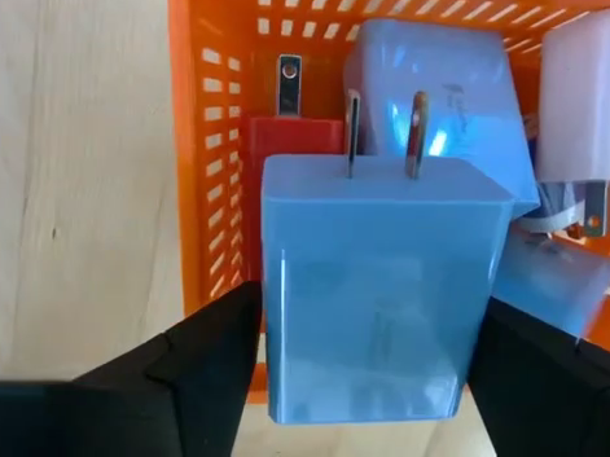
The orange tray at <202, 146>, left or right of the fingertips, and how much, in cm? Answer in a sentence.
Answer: I need to move sideways to line up with the orange tray at <202, 146>, and the move is 3.7cm to the left.
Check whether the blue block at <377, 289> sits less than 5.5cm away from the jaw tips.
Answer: yes
